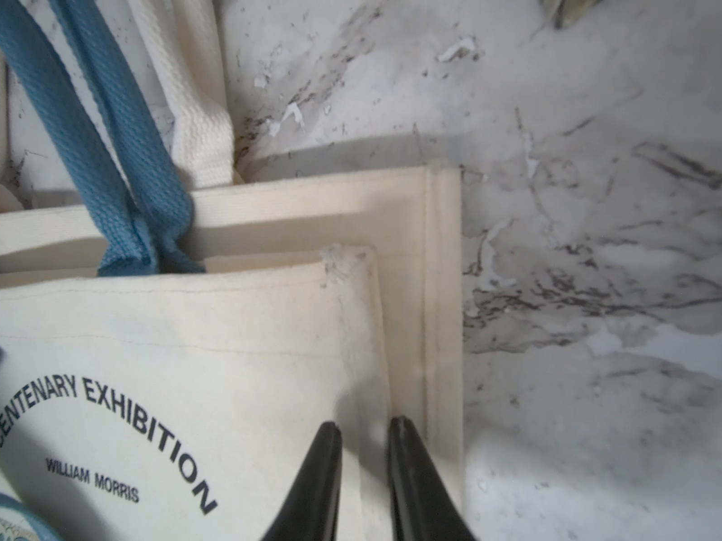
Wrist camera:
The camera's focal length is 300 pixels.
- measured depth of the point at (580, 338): 0.092 m
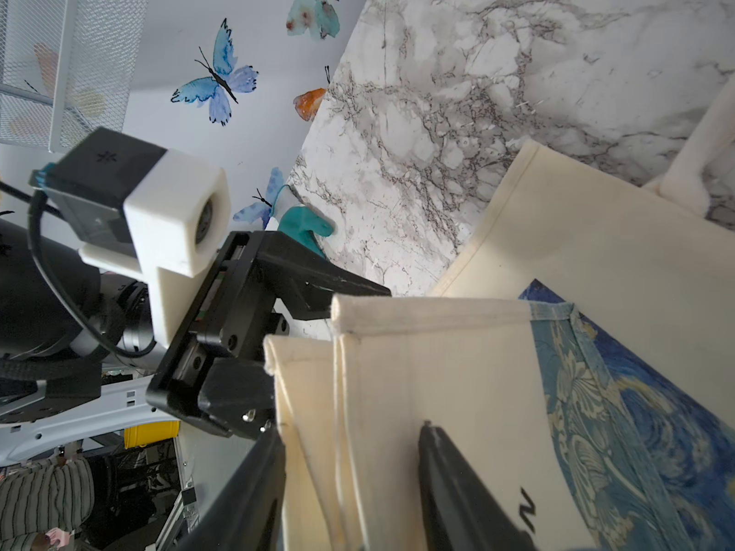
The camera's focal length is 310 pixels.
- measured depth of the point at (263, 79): 0.517 m
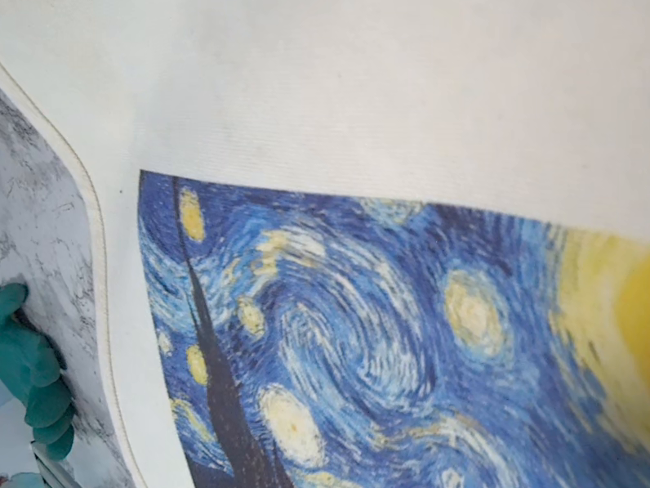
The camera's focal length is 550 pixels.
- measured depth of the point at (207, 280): 0.198 m
